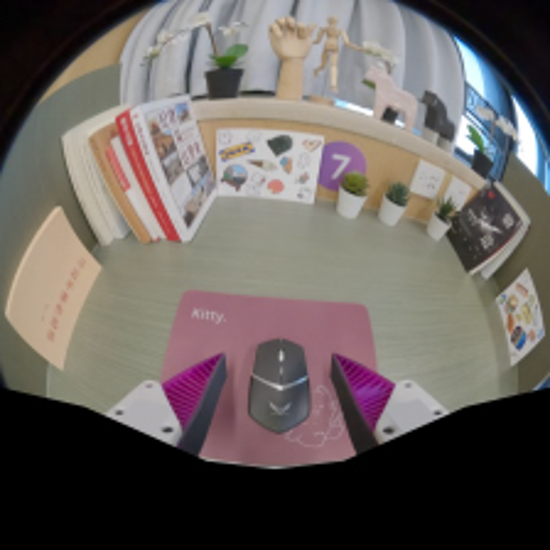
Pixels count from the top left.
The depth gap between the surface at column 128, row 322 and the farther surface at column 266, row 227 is 14.0 centimeters.
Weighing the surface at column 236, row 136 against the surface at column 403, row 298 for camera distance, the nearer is the surface at column 403, row 298.
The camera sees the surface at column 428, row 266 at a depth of 36.3 centimeters.
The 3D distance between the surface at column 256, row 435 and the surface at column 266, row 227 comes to 33.1 centimeters.
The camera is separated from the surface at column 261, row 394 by 18.4 centimeters.
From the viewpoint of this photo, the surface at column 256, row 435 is 18.0 centimeters away.
